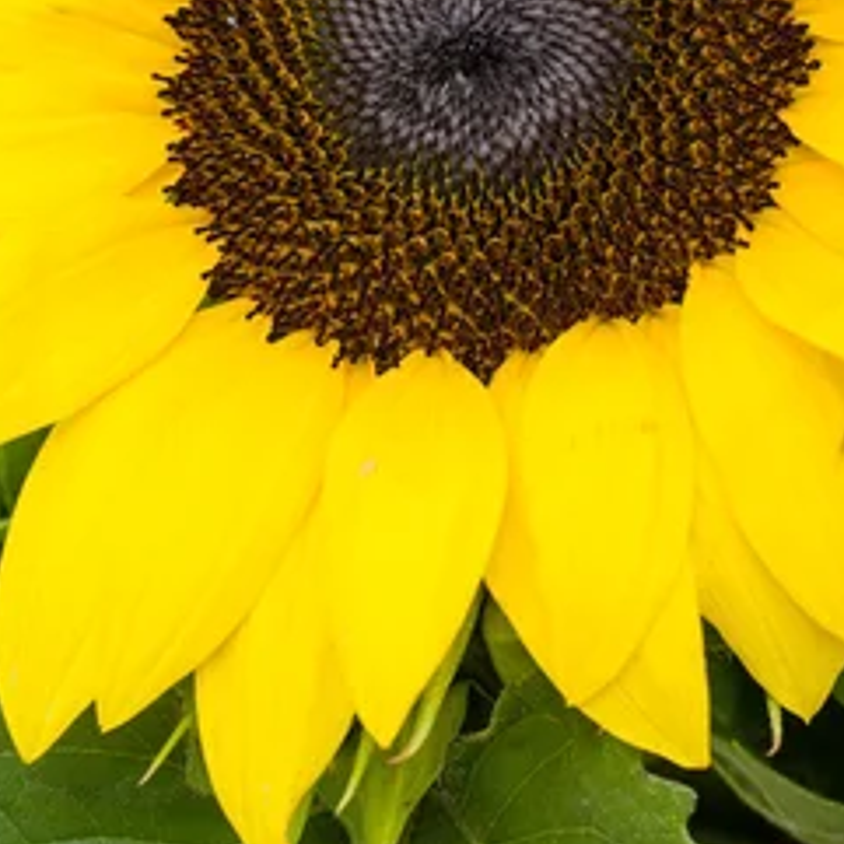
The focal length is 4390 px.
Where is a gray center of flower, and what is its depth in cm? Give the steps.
Pixel: (471, 47)
Endpoints: (323, 50), (632, 43)
Apparent size = sqrt((632 - 323)^2 + (50 - 43)^2) = 309 px
Actual size: about 3.5 cm
Depth = focal length * actual size / apparent size = 4390 * 3.5 / 309 = 49.7 cm
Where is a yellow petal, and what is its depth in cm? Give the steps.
Pixel: (159, 523)
Endpoints: (12, 733), (292, 337)
Apparent size = sqrt((292 - 12)^2 + (733 - 337)^2) = 485 px
Actual size: about 5.2 cm
Depth = focal length * actual size / apparent size = 4390 * 5.2 / 485 = 47.1 cm
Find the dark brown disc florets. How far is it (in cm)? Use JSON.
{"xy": [481, 64], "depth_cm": 49.7}
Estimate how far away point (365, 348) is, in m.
0.48
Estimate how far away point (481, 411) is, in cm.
47.1
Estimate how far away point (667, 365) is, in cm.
46.8
